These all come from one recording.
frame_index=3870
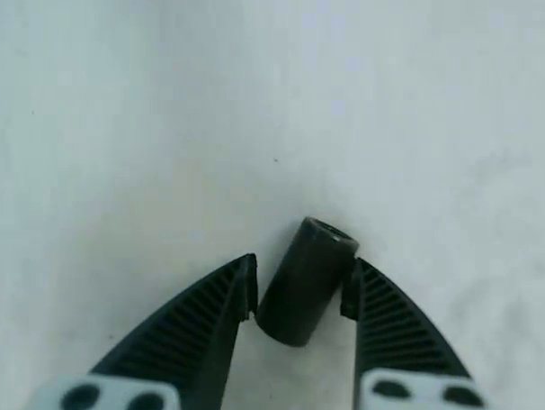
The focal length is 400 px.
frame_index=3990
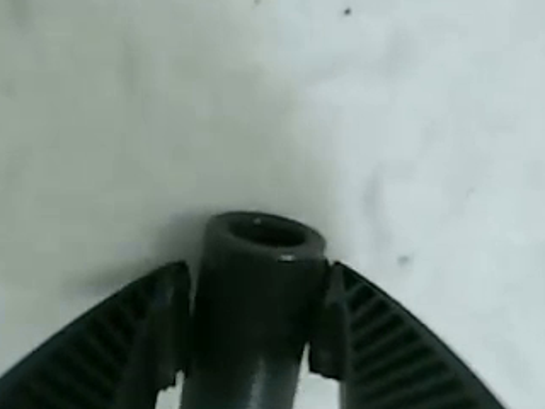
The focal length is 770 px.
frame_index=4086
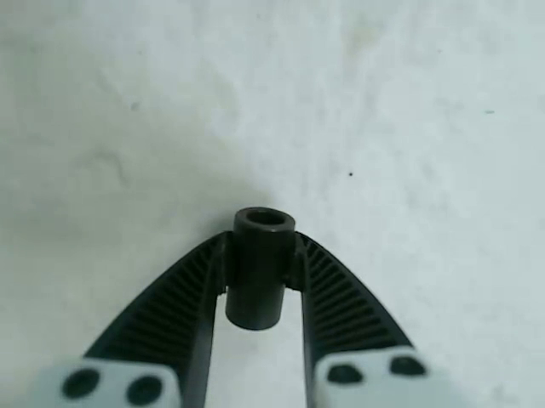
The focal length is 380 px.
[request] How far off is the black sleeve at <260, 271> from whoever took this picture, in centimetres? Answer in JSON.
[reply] {"estimate_cm": 11.9}
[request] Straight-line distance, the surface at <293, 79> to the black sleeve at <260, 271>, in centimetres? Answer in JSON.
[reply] {"estimate_cm": 6.2}
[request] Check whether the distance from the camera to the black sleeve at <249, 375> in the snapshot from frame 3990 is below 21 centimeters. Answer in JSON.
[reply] {"estimate": true}
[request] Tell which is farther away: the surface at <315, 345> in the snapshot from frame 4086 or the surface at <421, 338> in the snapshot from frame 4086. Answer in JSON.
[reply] {"estimate": "surface at <421, 338> in the snapshot from frame 4086"}
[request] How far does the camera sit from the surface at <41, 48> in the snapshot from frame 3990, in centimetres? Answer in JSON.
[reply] {"estimate_cm": 11.0}
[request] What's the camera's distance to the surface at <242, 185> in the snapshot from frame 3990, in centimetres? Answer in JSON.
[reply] {"estimate_cm": 11.8}
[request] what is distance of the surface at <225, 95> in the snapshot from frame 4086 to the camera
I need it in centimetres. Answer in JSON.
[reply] {"estimate_cm": 12.3}
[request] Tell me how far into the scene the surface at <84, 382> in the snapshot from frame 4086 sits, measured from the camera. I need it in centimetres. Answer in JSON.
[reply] {"estimate_cm": 7.5}
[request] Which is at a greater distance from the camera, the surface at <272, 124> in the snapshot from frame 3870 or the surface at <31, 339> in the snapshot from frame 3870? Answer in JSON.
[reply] {"estimate": "surface at <31, 339> in the snapshot from frame 3870"}
